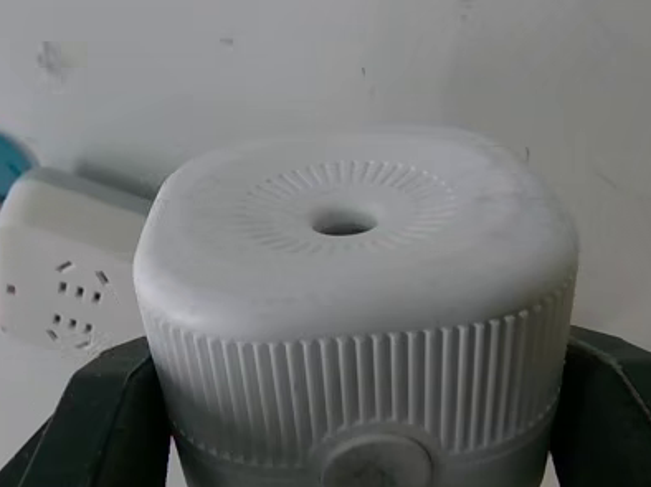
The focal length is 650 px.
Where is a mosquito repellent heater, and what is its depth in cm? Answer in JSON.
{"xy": [357, 330], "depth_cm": 6.9}
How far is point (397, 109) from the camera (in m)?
0.195
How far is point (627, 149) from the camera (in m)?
0.198
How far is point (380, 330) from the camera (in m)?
0.069
